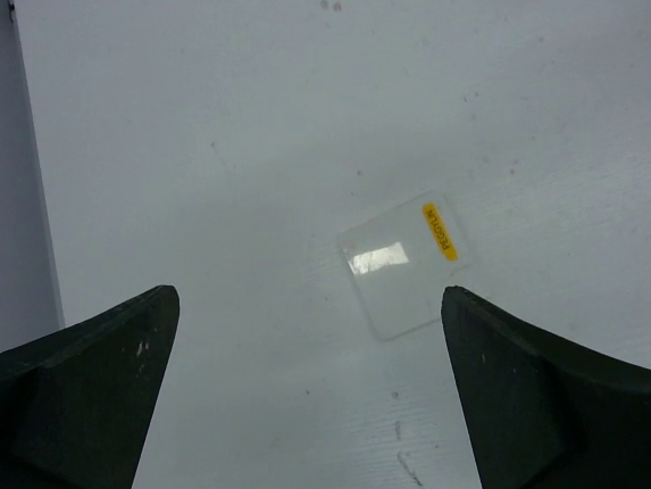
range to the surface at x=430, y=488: 0.278 metres
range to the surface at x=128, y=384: 0.114 metres
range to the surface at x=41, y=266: 0.415 metres
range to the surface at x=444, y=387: 0.282 metres
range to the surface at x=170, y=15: 0.383 metres
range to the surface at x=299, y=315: 0.316 metres
